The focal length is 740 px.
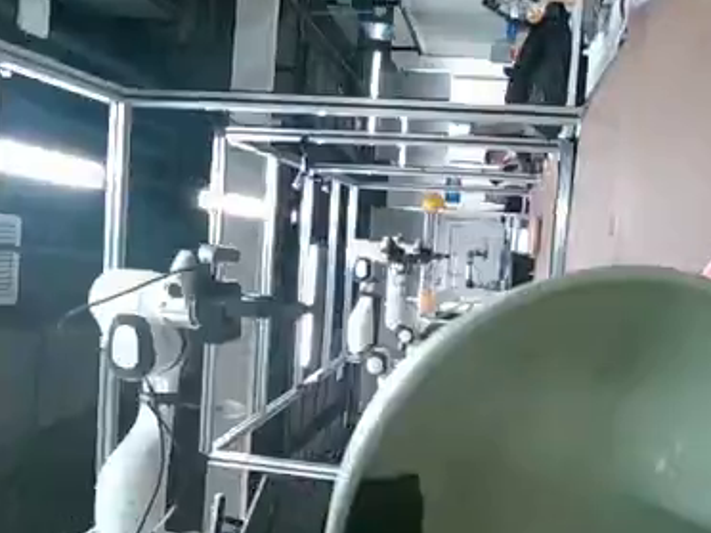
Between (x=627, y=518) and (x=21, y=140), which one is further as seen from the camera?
(x=21, y=140)

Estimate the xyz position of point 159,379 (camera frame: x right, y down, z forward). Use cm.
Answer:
(-32.5, 18.9, 124.1)

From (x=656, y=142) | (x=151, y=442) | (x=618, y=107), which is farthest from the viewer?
(x=151, y=442)

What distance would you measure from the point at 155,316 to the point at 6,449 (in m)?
2.812

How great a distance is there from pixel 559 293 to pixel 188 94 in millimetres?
1744

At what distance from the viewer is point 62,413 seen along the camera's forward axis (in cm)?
382.7

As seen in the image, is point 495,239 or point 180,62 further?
point 495,239

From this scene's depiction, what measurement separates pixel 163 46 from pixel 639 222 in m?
4.027

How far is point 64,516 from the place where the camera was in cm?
386.2

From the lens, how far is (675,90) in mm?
728

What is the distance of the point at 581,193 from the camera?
156.4 centimetres

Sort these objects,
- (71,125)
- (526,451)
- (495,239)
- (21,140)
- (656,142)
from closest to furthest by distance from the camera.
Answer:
(526,451), (656,142), (21,140), (71,125), (495,239)

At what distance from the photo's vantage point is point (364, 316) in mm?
3440

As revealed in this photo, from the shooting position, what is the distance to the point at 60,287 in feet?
12.418

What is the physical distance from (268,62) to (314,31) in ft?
2.399

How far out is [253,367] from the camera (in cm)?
447.3

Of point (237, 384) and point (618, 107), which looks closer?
point (618, 107)

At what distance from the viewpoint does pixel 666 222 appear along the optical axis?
2.365ft

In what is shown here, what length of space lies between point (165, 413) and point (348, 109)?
0.845 m

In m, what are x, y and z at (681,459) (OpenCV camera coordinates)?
(0.076, 0.045, 0.167)

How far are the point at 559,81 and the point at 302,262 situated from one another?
8.693ft

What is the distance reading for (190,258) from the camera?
1.148 meters

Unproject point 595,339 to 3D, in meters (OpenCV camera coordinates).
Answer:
(0.052, 0.016, 0.158)
